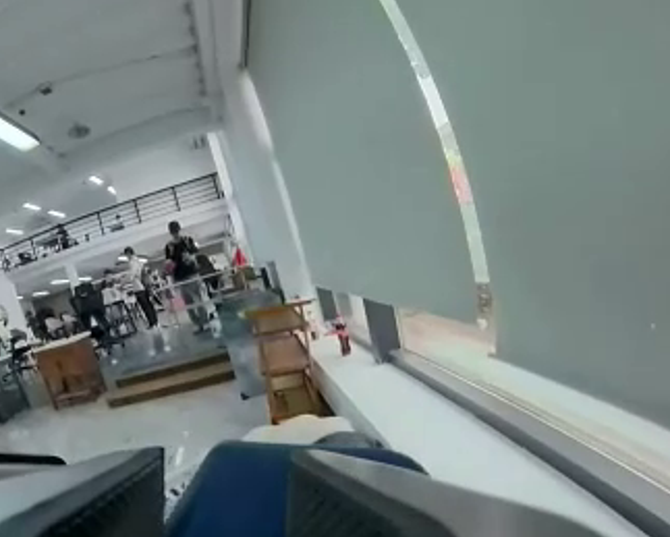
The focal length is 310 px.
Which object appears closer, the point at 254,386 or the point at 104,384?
the point at 254,386

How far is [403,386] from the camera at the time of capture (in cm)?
127.8

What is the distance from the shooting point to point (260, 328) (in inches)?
61.13

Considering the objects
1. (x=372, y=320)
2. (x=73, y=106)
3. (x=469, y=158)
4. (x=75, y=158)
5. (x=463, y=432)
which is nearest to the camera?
(x=469, y=158)

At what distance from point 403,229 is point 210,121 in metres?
2.972

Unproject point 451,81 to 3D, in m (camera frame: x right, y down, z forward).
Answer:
(0.261, -0.382, 0.633)

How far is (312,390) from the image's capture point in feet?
6.574

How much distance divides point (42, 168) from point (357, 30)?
3.717 m

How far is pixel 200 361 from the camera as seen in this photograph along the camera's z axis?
2.898 m

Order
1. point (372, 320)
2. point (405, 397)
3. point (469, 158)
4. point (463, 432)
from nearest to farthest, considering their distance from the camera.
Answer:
point (469, 158) < point (463, 432) < point (405, 397) < point (372, 320)

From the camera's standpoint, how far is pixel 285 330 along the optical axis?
1.569 metres

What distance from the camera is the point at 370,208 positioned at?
1154 mm

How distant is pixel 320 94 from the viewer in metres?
1.217

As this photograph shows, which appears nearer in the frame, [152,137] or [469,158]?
[469,158]

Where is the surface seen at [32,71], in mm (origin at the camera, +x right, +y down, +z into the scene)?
(-1969, -1514, 1315)

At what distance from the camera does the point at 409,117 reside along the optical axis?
799mm

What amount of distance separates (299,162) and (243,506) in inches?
68.32

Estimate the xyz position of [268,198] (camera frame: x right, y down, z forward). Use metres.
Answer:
(-0.482, -0.541, 2.320)

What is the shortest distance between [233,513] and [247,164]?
7.972 feet

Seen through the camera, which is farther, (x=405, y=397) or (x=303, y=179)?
(x=303, y=179)

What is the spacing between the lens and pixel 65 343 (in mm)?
2410

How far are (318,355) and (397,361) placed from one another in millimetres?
546

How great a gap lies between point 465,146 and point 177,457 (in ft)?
6.817
